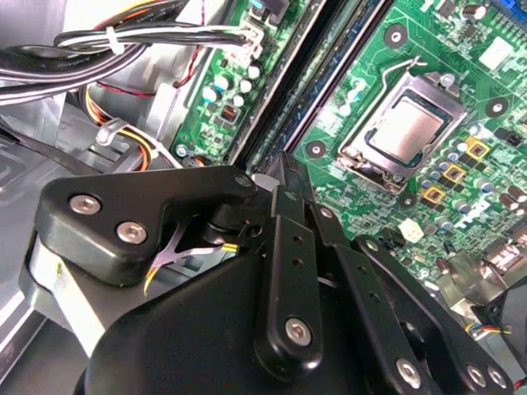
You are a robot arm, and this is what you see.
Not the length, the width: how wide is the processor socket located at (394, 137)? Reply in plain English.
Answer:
The processor socket located at (394, 137): about 6.7cm.
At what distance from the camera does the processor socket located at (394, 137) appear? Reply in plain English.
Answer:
About 19.4cm from the camera.
